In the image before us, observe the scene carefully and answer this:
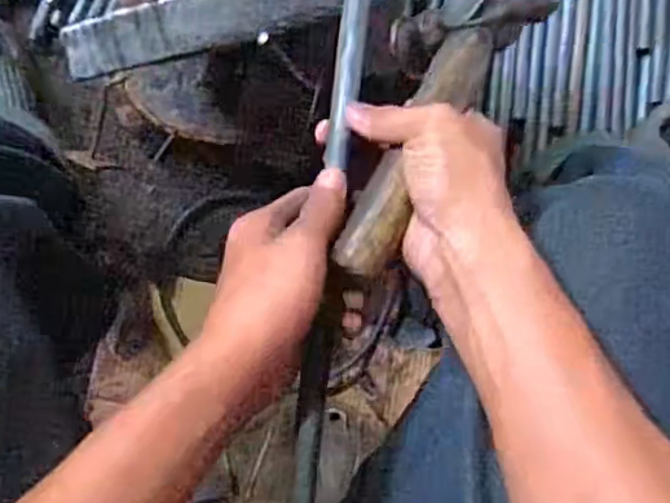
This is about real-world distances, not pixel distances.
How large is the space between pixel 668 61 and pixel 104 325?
660 mm

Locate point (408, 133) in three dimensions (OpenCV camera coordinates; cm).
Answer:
(3.8, -6.1, 39.3)

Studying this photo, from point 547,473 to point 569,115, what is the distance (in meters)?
0.567

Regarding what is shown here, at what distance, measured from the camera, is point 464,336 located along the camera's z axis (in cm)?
36.6

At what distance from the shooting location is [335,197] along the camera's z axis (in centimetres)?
41.2

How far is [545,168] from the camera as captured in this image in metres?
0.817

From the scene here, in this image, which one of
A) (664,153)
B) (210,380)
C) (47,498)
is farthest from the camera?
(664,153)

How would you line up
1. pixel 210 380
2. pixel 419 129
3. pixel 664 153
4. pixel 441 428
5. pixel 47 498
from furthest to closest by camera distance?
pixel 664 153, pixel 441 428, pixel 419 129, pixel 210 380, pixel 47 498

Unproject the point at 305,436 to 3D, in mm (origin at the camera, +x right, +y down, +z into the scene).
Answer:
(-16, 101, 409)

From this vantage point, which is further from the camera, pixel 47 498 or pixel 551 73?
pixel 551 73

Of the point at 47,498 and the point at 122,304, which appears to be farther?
the point at 122,304

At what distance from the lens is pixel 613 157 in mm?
798

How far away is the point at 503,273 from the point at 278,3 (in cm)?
24.8

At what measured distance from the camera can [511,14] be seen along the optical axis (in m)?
0.442

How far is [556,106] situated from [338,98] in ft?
1.483

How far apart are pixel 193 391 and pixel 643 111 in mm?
630

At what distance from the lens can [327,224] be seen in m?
0.395

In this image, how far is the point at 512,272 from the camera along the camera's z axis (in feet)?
1.173

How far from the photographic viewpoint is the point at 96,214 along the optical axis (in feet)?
2.595

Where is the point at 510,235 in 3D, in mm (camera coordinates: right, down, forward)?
(85, -7, 365)

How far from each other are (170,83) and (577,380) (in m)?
0.446

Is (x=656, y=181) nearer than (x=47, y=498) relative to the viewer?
No

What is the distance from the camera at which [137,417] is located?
0.330 metres
